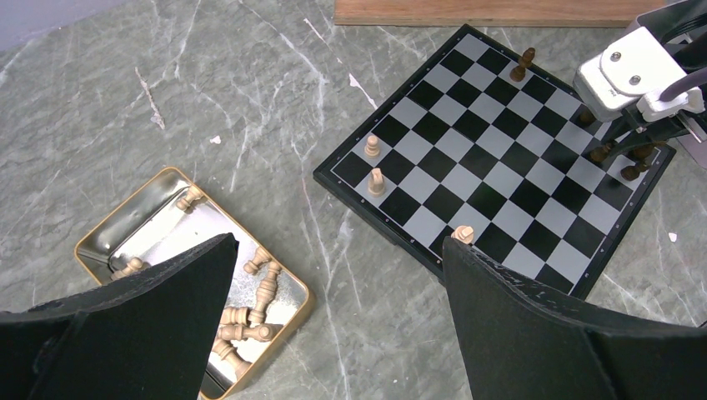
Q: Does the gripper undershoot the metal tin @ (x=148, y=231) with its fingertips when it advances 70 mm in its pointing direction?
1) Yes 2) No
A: 1) Yes
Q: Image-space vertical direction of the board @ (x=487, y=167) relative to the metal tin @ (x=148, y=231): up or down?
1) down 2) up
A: 2) up
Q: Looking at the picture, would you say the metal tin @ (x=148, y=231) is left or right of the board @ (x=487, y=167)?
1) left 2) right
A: 1) left
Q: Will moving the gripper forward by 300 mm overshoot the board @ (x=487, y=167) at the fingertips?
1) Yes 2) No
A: 1) Yes
